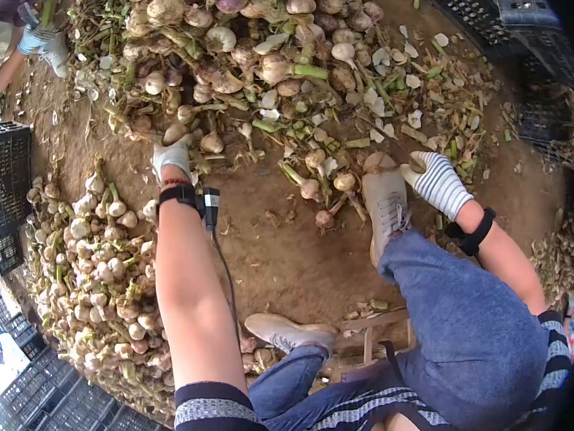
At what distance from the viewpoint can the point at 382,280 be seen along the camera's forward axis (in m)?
0.554

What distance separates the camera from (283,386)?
0.400 metres

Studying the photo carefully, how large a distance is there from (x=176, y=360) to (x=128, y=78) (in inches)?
17.38

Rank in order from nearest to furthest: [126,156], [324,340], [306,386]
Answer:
[306,386] < [126,156] < [324,340]

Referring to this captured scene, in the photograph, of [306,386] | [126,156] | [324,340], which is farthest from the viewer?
[324,340]

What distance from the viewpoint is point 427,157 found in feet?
1.038

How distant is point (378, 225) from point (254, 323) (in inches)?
15.62

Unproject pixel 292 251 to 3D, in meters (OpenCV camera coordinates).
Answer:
(0.013, 0.082, 0.539)

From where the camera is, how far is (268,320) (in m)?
0.582

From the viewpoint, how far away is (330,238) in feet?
1.703

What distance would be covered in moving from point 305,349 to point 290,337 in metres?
0.057

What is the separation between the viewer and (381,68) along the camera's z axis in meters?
0.385

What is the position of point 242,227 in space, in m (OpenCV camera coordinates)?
(-0.099, 0.027, 0.528)

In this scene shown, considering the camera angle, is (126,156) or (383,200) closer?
(383,200)

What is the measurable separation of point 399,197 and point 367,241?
0.129 meters

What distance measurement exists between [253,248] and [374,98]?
409 mm

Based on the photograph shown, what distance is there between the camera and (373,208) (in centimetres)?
44.8

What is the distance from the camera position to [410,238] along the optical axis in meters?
0.359

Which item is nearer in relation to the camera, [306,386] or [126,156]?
[306,386]

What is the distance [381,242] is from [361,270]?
0.419 feet

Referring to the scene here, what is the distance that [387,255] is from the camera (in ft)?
1.264

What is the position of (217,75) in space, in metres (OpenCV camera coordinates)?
(-0.118, -0.255, 0.367)
